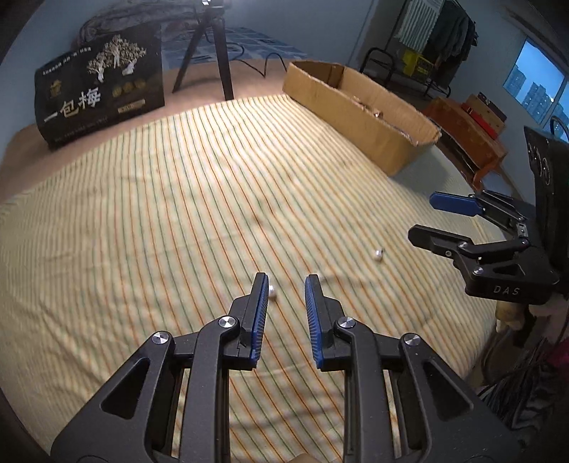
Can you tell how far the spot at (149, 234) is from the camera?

16.5 cm

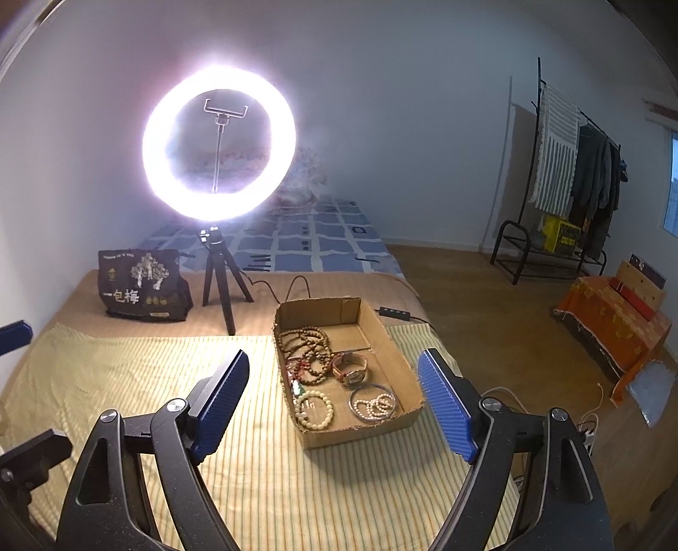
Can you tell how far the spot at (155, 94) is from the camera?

71.5 cm

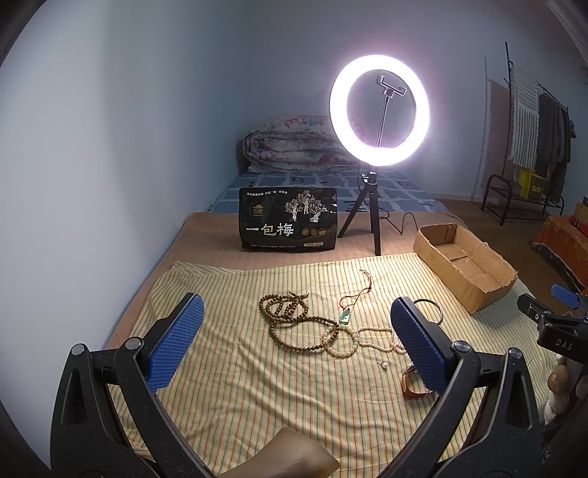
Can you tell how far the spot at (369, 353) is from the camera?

30.2 cm

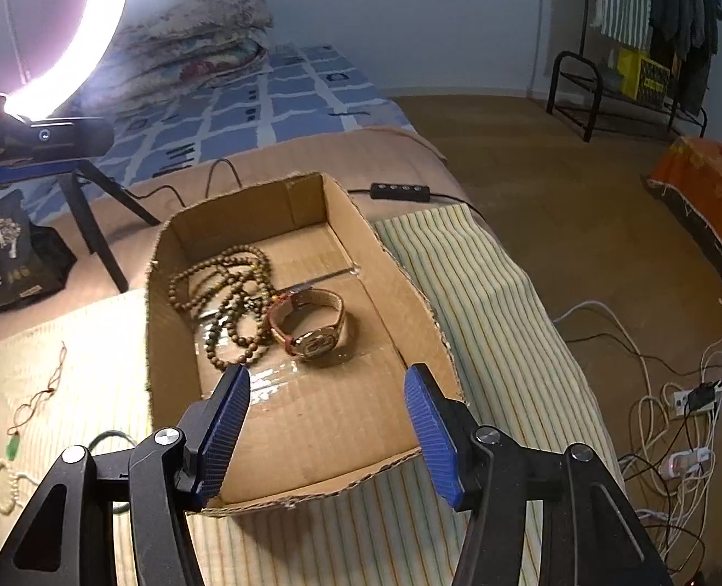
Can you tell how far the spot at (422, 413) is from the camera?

9.8 cm

